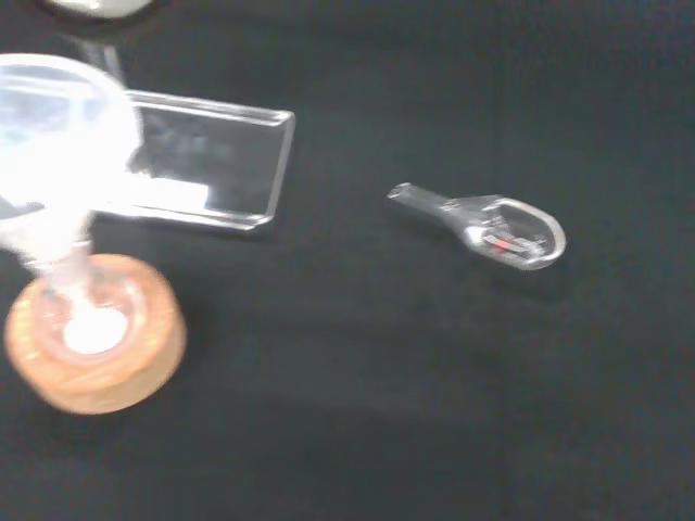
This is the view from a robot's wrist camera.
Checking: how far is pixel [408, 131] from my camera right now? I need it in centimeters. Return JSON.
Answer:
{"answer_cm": 46.5}
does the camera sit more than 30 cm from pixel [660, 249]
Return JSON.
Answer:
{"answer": true}
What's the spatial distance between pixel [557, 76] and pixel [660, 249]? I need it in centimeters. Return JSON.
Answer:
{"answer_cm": 16.4}
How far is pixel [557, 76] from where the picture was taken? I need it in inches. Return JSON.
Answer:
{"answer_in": 20.0}
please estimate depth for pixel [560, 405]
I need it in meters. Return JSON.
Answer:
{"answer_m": 0.356}
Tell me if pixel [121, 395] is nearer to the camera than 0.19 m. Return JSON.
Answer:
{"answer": false}
